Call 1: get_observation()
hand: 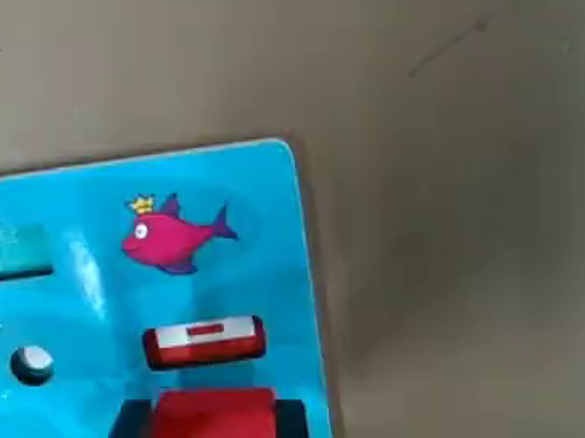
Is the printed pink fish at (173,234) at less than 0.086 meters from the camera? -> no
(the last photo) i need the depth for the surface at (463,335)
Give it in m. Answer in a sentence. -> Along the camera's viewing axis, the surface at (463,335) is 0.182 meters out.
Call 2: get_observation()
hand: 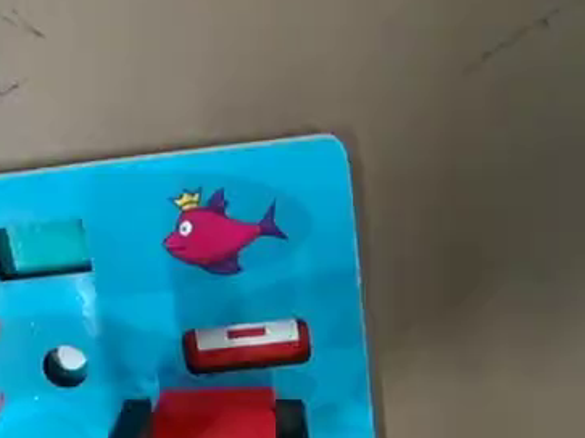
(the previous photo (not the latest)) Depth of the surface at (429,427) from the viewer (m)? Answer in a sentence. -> The depth of the surface at (429,427) is 0.189 meters.
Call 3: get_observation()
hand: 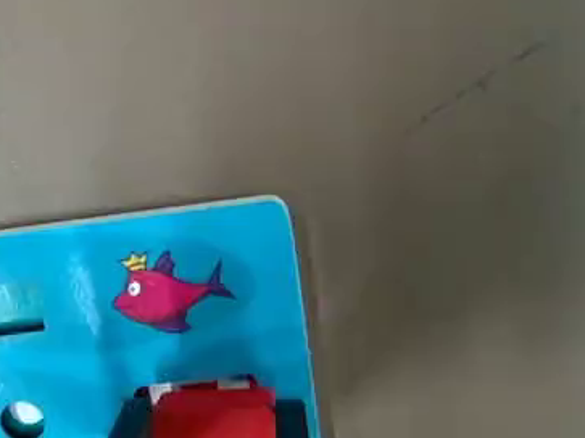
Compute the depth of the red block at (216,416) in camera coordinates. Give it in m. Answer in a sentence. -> The camera sees the red block at (216,416) at a depth of 0.155 meters.
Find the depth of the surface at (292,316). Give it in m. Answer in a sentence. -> The distance from the camera to the surface at (292,316) is 0.165 meters.
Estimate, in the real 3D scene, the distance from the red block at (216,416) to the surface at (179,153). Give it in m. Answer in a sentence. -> The distance separating the red block at (216,416) and the surface at (179,153) is roughly 0.066 meters.
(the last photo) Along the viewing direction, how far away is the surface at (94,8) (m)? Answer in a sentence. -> The distance from the camera to the surface at (94,8) comes out to 0.147 meters.
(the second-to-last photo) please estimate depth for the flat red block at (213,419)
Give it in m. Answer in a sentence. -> The flat red block at (213,419) has a depth from the camera of 0.155 meters.
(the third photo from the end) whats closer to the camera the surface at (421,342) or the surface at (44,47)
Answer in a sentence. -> Checking the surface at (421,342) against the surface at (44,47), the one with less depth is the surface at (44,47).
